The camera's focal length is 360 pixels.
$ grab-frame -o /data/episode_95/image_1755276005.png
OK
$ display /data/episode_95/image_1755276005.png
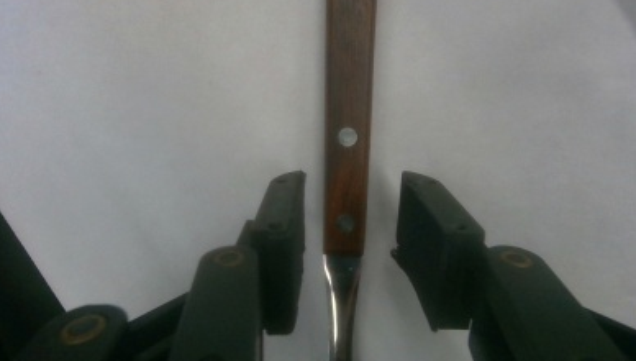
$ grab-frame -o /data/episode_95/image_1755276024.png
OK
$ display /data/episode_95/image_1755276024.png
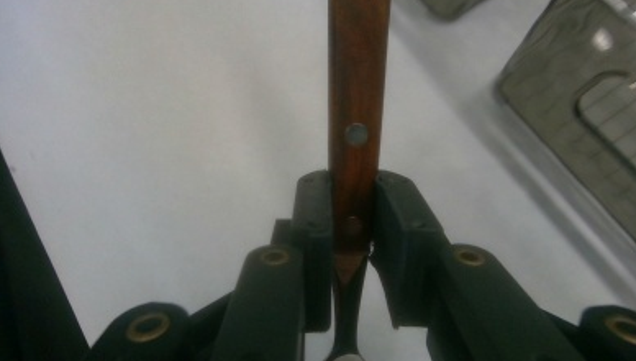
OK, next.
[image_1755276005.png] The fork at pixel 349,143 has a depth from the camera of 11.2 centimetres.
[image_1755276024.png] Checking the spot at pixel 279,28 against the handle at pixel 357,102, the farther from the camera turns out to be the spot at pixel 279,28.
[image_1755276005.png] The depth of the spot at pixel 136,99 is 12.4 centimetres.
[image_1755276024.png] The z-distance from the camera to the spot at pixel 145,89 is 20.5 centimetres.
